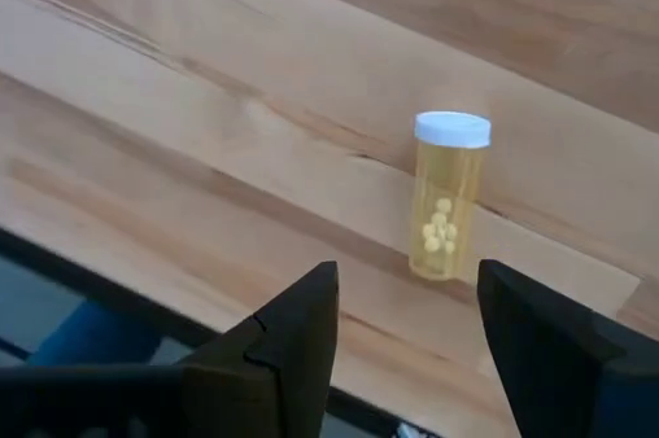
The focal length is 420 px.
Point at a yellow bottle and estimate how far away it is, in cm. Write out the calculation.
Pixel: (452, 132)
Edges: (414, 194), (475, 197)
Apparent span = sqrt((475 - 414)^2 + (197 - 194)^2) = 61 px
Actual span: about 2.5 cm
Distance = focal length * actual span / apparent span = 420 * 2.5 / 61 = 17.2 cm
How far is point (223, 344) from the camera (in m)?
0.064
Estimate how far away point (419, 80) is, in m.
0.167
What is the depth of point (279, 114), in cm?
18.5
